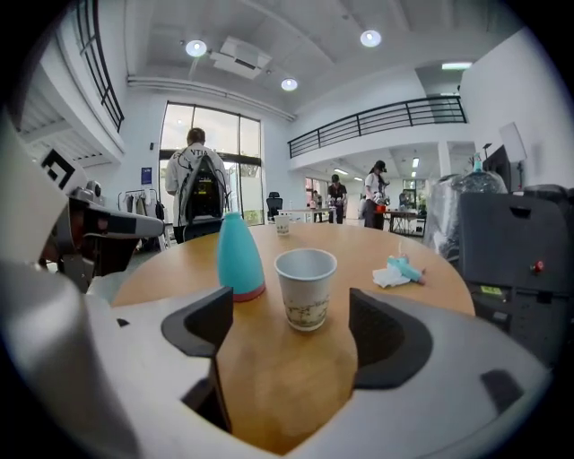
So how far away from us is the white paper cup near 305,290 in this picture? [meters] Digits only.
0.120
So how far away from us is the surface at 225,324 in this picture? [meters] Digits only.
0.067
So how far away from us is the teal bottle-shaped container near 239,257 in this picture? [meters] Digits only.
0.194
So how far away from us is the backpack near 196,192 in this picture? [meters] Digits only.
0.823
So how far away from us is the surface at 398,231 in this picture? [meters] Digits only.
3.208
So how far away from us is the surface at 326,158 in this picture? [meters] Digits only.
4.231
